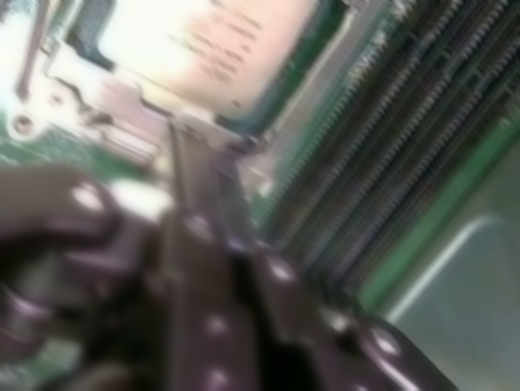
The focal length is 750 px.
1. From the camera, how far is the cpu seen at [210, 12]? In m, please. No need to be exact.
Approx. 0.18 meters.
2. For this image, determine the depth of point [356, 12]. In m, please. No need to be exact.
Approx. 0.19 meters.
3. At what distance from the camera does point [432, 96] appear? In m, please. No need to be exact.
Approx. 0.20 meters.
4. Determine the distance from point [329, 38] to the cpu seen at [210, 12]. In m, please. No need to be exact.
Approx. 0.03 meters.
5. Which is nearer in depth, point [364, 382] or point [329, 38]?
Point [364, 382].
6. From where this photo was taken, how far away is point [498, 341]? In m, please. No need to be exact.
Approx. 0.19 meters.
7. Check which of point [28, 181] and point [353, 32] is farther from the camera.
Point [353, 32].
